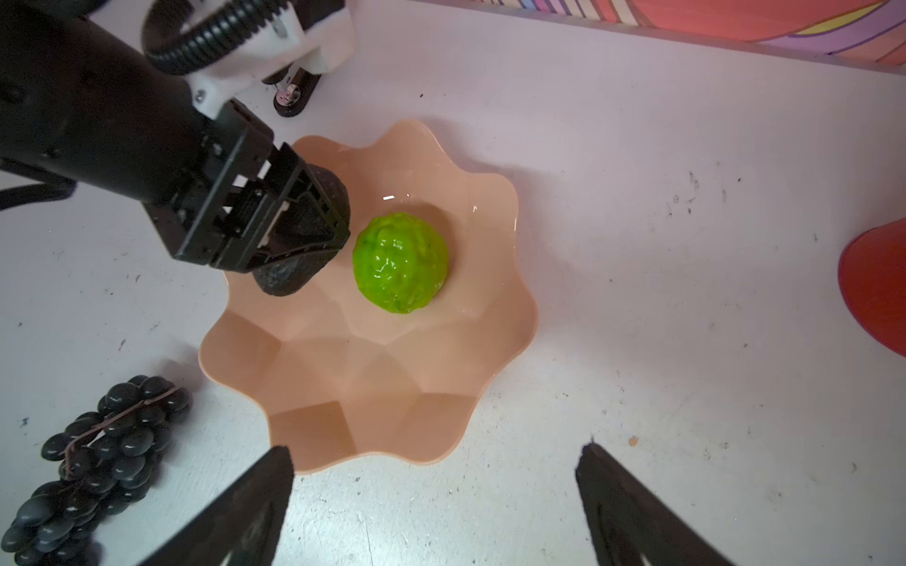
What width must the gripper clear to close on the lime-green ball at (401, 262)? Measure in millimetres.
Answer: 71 millimetres
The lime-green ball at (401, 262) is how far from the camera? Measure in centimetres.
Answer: 22.2 centimetres or so.
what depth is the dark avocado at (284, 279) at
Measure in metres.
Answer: 0.227 metres or so.
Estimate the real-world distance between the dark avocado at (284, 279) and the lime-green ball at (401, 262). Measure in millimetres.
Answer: I'd say 84 millimetres.
